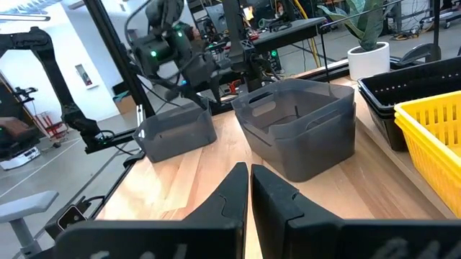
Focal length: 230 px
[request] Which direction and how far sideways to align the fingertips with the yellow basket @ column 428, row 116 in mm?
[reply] right: 187
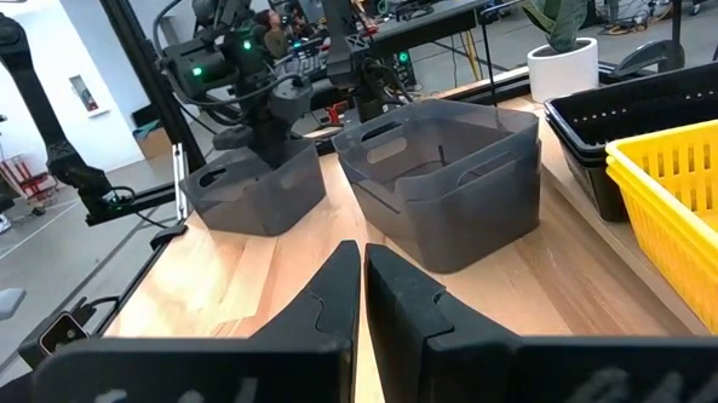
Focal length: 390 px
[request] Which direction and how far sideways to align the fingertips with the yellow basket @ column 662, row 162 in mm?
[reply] right: 187
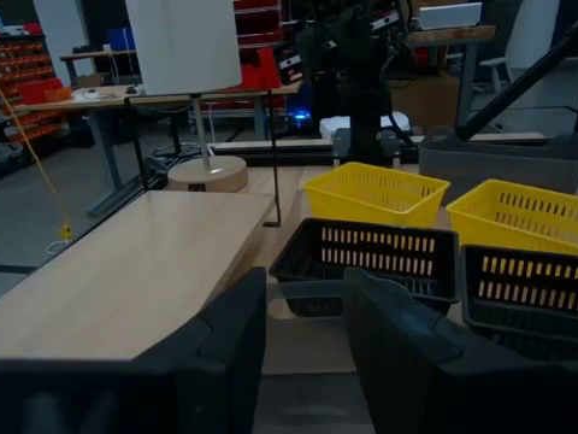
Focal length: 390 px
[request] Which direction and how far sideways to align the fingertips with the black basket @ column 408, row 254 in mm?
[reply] right: 126
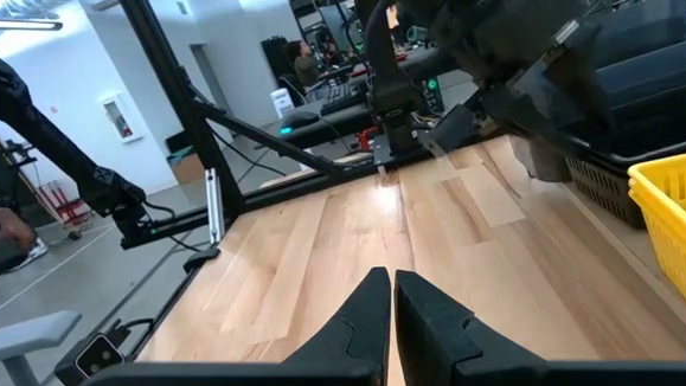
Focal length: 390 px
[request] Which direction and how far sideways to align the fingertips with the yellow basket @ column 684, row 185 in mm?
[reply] right: 185
